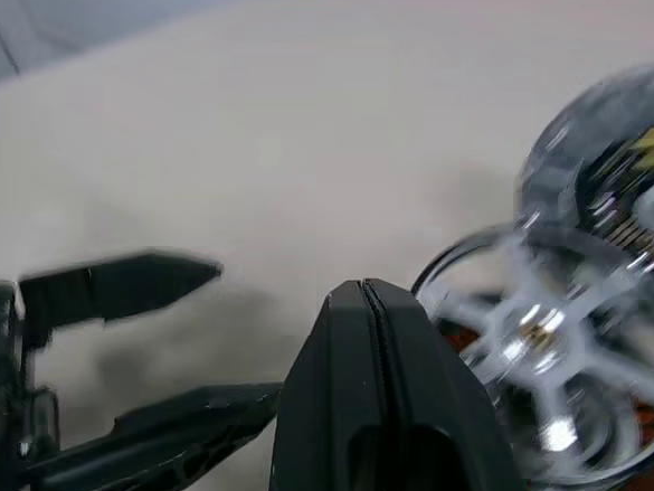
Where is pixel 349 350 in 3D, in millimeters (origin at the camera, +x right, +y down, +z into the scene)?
(3, 16, 67)

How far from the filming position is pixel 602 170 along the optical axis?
152mm

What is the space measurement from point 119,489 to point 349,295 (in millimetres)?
77

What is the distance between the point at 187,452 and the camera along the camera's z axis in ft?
0.362

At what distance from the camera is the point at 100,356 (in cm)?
19.2

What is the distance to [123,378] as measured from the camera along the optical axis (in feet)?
0.605

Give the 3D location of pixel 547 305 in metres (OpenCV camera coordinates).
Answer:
(0.064, 0.018, 0.129)

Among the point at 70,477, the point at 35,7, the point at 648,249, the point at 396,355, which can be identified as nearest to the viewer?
the point at 396,355

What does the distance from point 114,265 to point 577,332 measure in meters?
0.161

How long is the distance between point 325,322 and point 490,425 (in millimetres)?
29

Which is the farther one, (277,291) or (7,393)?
(277,291)

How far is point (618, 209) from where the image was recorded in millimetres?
151

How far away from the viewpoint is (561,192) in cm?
15.7

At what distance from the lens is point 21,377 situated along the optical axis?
12.7 centimetres

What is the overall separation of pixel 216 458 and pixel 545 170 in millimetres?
143

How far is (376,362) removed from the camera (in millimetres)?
67

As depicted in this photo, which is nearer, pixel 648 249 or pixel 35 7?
pixel 648 249

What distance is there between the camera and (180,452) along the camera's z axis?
10.9 cm

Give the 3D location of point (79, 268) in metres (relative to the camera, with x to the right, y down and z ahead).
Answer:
(-0.096, 0.009, 0.165)

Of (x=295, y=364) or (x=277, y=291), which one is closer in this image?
(x=295, y=364)

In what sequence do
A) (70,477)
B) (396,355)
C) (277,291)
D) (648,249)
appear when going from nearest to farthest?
(396,355) → (70,477) → (648,249) → (277,291)

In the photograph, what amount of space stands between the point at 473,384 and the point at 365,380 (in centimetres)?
1.7

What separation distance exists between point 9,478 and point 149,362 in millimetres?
88
